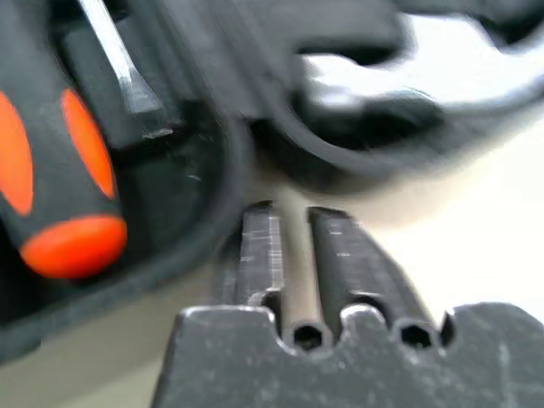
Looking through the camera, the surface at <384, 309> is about 63 millimetres away.
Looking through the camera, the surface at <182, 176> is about 107 millimetres away.
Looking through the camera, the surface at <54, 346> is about 95 millimetres away.
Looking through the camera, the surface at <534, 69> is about 103 millimetres away.
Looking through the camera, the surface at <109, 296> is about 73 millimetres away.
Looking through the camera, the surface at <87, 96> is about 98 millimetres away.
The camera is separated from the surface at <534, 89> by 100 millimetres.
